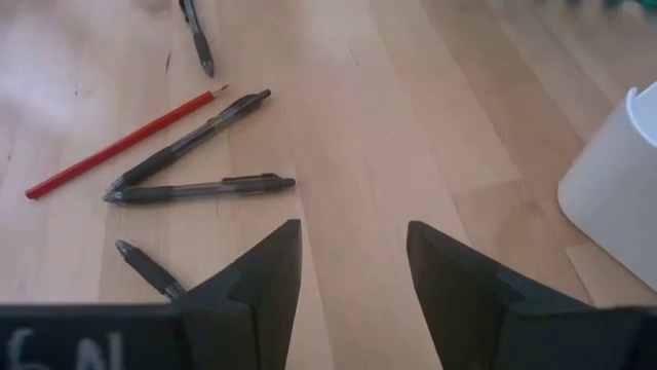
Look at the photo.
Input: For a narrow frame that holds only half the photo, right or left, which half should go in so the part of the white bin near x=608, y=185 is excluded?
Output: left
Input: Compared with panning left, does panning the camera right carry less or more chance of the white bin near x=608, y=185 blocking the middle of the view?
Output: more
